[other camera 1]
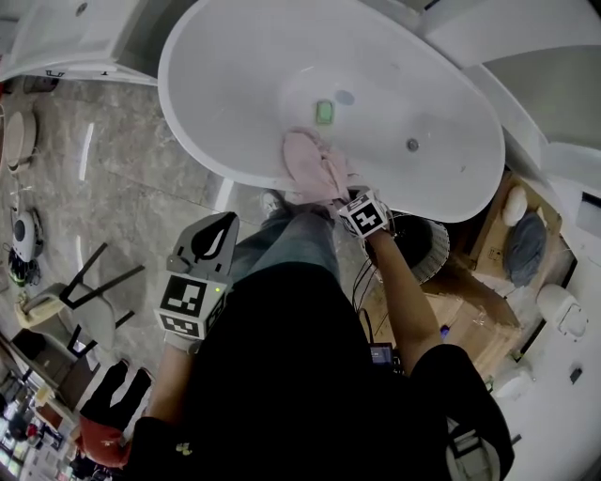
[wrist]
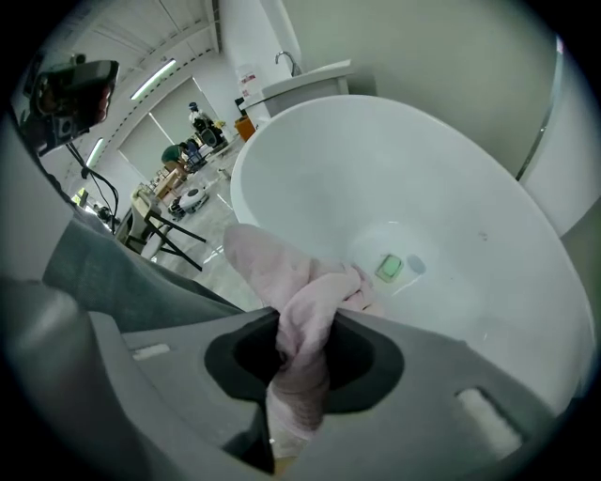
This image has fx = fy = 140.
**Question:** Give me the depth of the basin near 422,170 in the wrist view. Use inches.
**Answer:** It's about 17.4 inches away.

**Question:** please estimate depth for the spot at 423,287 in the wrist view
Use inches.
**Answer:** Looks like 20.0 inches.

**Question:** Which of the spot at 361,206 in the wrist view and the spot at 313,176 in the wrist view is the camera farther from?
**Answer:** The spot at 361,206 in the wrist view is farther.

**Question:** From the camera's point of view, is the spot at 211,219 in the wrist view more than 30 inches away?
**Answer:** yes

